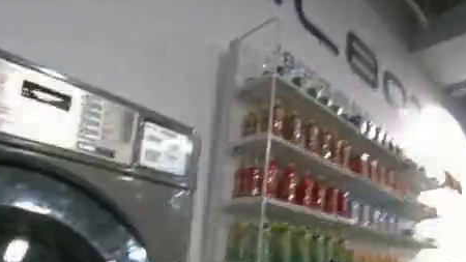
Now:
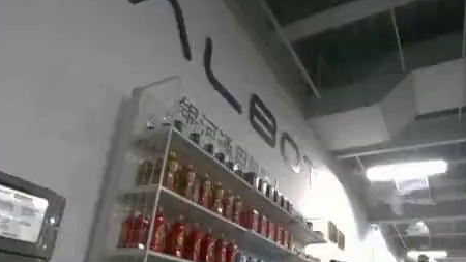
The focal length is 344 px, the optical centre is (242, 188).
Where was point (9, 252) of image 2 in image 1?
[164, 183]
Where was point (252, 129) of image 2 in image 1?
[351, 72]
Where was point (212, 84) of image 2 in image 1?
[305, 27]
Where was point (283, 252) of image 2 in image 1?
[395, 199]
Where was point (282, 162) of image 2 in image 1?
[387, 104]
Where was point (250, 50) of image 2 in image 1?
out of view
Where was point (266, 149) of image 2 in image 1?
[368, 92]
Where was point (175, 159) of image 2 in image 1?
[281, 107]
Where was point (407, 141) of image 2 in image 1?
out of view
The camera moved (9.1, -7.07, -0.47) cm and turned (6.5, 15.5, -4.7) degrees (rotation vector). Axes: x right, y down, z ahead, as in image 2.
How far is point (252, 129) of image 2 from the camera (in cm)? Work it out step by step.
Same point in image 1: (351, 72)
Lens distortion: small
Without the rotation = (351, 72) rotated by (-6.5, -15.5, 4.7) degrees = (260, 123)
Shift in x = 260 - 252 = 8 px, too small to triangulate
Estimated depth ≈ 338.1 cm
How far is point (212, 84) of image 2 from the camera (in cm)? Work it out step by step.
Same point in image 1: (305, 27)
Lens distortion: small
Without the rotation = (305, 27) rotated by (-6.5, -15.5, 4.7) degrees = (221, 76)
Shift in x = 221 - 212 = 9 px, too small to triangulate
Estimated depth ≈ 284.8 cm
